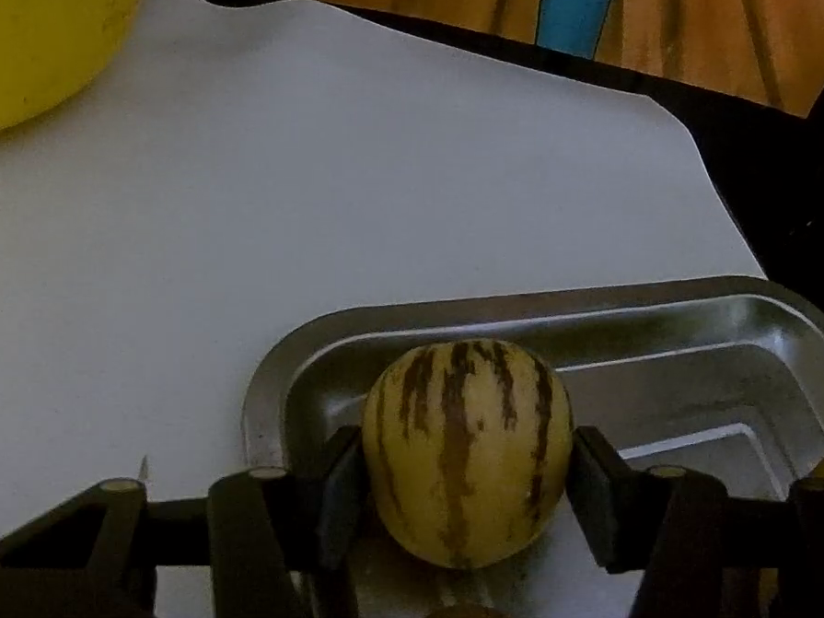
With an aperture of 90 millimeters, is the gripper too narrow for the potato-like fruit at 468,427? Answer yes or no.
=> No
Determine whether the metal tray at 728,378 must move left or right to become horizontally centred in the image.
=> Left
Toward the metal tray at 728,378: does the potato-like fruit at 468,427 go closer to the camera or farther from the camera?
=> Farther
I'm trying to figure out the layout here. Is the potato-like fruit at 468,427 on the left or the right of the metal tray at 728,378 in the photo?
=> Left
